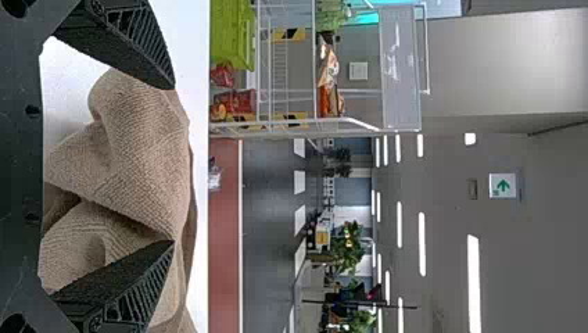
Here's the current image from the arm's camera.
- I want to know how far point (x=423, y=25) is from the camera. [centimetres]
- approx. 201.8 cm
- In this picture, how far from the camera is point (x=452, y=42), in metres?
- approx. 2.022 m
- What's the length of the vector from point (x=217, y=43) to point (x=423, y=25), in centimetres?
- approx. 141.2 cm
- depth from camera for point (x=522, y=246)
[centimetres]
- approx. 279.8 cm
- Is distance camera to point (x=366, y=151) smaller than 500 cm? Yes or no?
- no
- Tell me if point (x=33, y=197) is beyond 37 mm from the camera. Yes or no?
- yes
